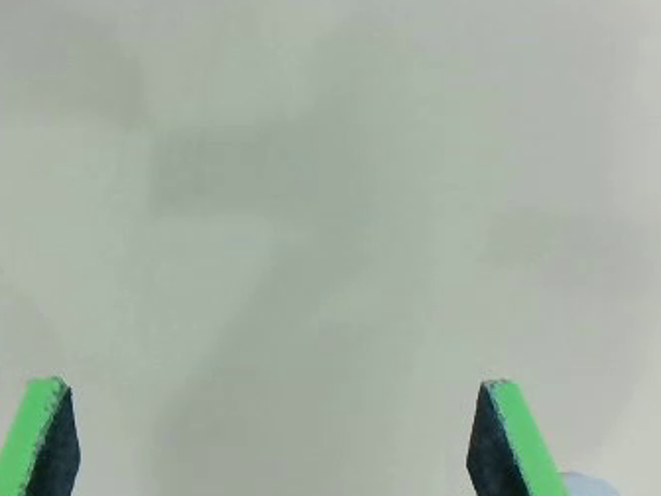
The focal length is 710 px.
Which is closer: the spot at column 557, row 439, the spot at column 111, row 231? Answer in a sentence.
The nearer one is the spot at column 111, row 231.

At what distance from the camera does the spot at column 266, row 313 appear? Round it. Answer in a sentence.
It's 0.28 m away.

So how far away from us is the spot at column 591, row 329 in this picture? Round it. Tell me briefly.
Maybe 0.32 m.

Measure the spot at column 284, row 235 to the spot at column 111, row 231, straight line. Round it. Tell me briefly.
Straight line: 0.07 m.

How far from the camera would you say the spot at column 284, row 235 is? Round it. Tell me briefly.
Depth: 0.27 m.

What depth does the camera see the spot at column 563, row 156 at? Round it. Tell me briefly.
About 0.30 m.

